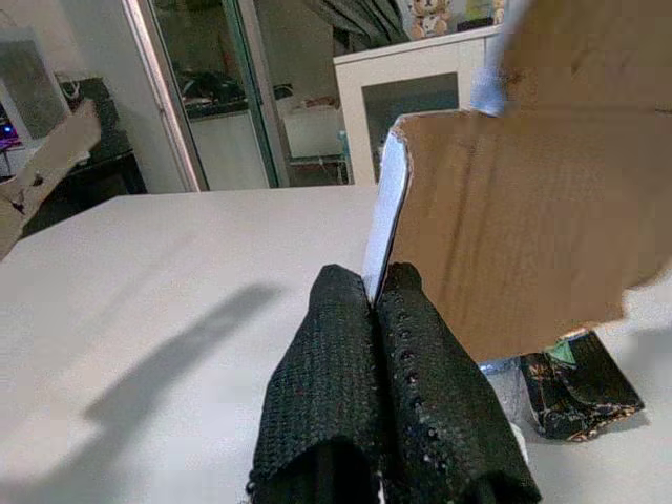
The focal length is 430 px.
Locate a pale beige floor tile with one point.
Pale beige floor tile not visible.
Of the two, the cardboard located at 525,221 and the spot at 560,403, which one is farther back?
The spot at 560,403.
